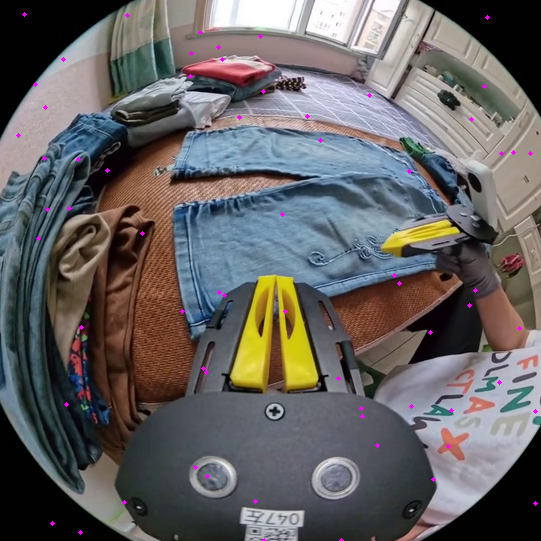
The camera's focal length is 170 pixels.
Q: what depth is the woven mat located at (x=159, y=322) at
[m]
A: 0.251
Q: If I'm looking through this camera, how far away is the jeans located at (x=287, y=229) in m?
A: 0.340
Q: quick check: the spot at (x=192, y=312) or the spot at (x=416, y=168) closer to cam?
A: spot at (x=192, y=312)
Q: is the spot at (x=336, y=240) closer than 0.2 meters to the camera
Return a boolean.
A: false
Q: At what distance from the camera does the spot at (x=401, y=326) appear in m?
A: 0.325
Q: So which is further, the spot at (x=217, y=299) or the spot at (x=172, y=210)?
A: spot at (x=172, y=210)
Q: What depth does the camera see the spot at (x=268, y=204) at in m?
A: 0.353
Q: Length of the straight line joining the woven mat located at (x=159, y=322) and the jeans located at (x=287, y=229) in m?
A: 0.293
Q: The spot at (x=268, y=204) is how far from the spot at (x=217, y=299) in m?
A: 0.218
